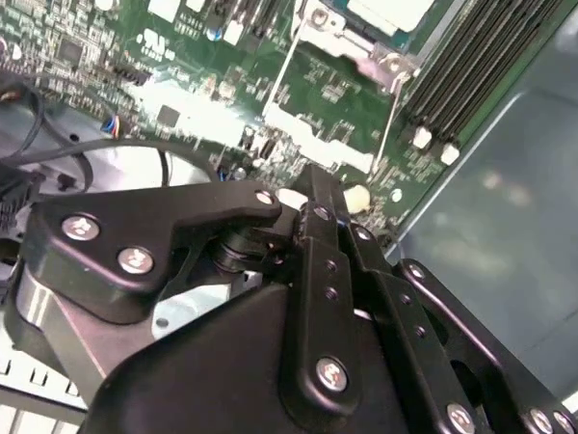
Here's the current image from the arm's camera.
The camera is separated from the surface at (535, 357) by 14.0 cm.
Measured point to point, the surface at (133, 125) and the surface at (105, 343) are 18.6 cm apart.
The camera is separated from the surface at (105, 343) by 6.4 cm.
